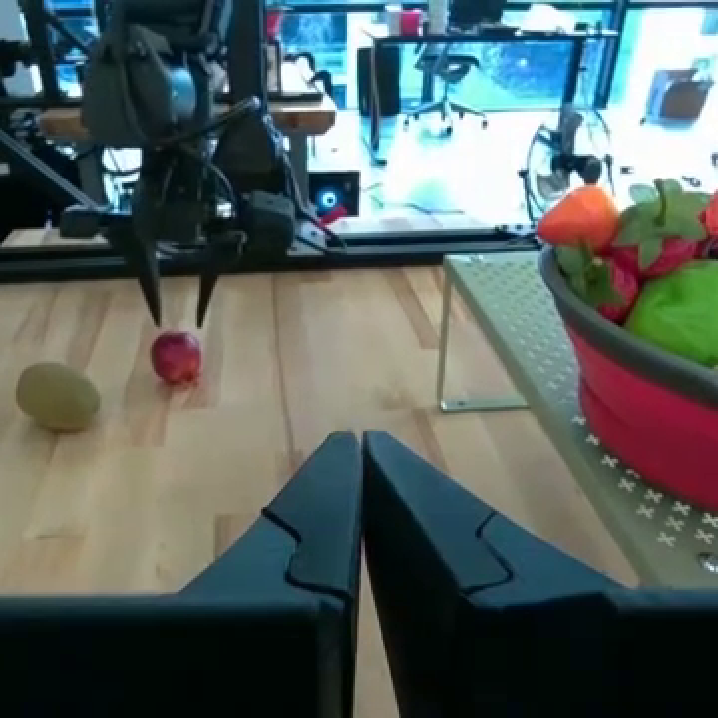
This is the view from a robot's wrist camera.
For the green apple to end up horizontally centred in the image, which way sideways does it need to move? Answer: Left.
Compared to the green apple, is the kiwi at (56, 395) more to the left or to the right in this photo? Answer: Left.
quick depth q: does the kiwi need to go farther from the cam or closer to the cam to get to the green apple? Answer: Closer.
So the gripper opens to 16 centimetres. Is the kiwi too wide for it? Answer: No.
